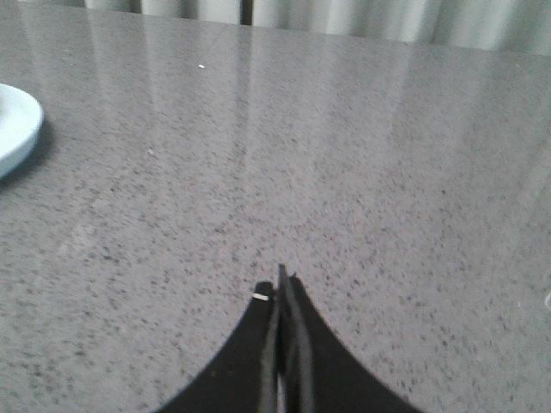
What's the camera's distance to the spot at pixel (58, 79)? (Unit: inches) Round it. 17 inches
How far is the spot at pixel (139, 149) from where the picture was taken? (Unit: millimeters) 327 millimeters
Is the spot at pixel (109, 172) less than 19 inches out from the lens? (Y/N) Y
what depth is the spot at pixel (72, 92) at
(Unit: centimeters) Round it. 40 centimeters
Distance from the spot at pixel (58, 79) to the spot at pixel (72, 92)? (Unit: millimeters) 37 millimeters
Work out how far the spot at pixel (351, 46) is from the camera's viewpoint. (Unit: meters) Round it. 0.60 meters
